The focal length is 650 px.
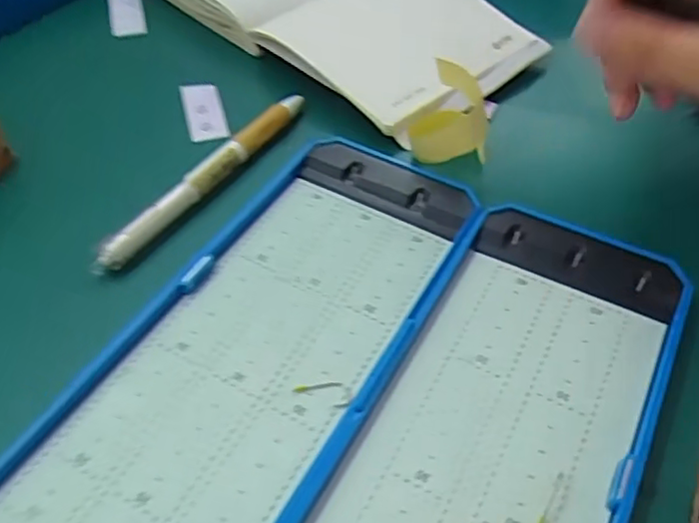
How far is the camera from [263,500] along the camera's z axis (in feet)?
0.668

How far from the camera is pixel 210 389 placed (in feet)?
0.753

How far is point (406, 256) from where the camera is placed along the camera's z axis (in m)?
0.275

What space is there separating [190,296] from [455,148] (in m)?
0.144

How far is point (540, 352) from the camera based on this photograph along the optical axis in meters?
0.243

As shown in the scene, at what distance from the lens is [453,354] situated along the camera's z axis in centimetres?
24.1

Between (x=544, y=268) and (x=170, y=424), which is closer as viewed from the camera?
(x=170, y=424)

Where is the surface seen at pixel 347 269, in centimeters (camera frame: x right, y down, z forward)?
(-0.1, 0.4, 26.9)

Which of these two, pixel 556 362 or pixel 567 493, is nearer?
pixel 567 493

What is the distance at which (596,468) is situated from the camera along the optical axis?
0.212 metres

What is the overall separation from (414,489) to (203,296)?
110 mm

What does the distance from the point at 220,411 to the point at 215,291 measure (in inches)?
2.08

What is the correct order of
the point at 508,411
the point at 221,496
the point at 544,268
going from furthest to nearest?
the point at 544,268, the point at 508,411, the point at 221,496

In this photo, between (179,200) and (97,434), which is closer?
(97,434)

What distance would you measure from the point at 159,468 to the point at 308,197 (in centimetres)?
13.7

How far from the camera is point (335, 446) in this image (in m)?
0.212

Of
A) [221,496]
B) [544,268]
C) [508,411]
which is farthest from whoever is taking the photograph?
[544,268]

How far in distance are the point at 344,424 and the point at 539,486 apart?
6.6 centimetres

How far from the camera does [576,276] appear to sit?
266 millimetres

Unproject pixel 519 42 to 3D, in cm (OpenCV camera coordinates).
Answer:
(9.9, -12.8, 37.7)

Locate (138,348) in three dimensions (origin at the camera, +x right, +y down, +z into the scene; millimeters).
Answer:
(-78, 32, 238)

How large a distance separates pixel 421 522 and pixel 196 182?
17.6cm

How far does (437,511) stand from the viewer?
20.2 centimetres
